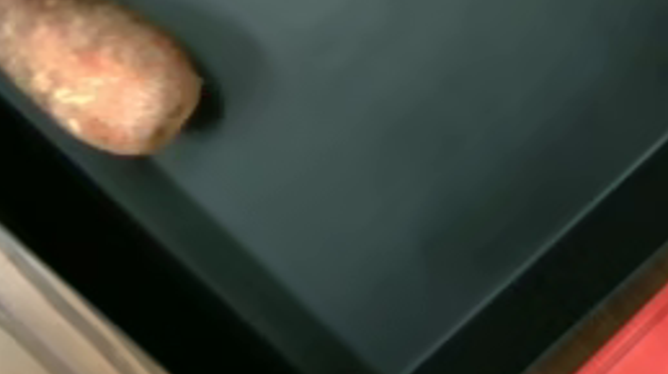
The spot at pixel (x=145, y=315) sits twenty-five centimetres from the camera.
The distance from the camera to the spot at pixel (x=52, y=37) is twenty-three centimetres.
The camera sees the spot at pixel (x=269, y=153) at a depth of twenty-six centimetres.
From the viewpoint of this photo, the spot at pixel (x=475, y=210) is twenty-six centimetres away.
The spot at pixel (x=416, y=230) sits twenty-six centimetres from the camera.
